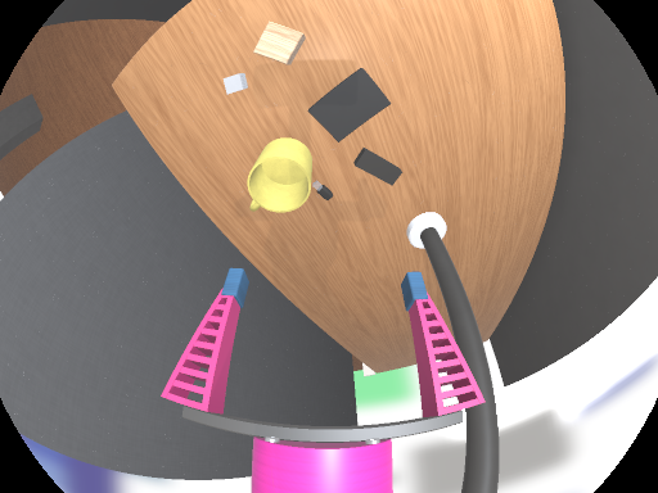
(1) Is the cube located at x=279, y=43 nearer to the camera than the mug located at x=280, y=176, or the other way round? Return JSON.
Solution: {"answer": "cube"}
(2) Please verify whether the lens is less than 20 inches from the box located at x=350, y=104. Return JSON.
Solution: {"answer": true}
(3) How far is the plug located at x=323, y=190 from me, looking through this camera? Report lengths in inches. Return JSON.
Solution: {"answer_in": 15}
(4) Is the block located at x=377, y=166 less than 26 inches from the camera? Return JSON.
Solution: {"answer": true}
